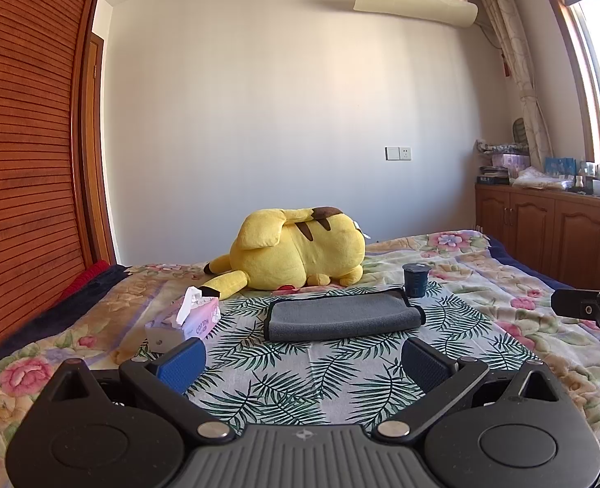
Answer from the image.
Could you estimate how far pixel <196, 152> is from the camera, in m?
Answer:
1.7
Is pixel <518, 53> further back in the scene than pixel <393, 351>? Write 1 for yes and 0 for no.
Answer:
1
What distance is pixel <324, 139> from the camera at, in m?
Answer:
1.7
